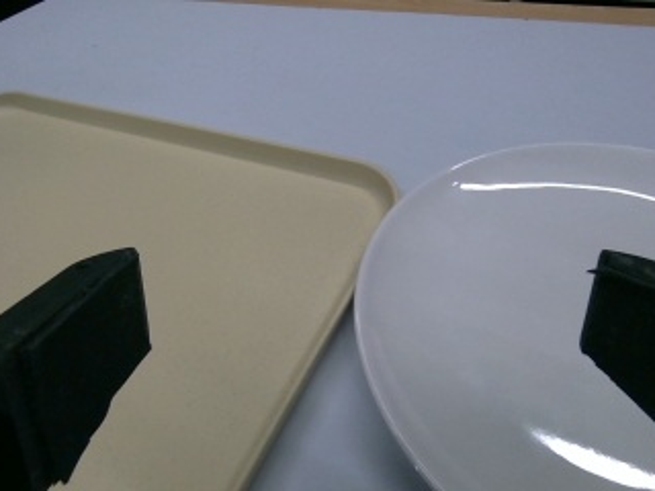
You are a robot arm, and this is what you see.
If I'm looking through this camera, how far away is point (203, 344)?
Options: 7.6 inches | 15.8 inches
7.6 inches
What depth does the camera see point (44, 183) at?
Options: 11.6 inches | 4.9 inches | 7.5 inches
11.6 inches
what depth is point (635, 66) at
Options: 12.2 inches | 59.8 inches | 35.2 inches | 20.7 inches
12.2 inches
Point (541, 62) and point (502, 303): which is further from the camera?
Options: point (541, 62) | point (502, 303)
point (541, 62)
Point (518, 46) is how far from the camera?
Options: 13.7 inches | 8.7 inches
13.7 inches
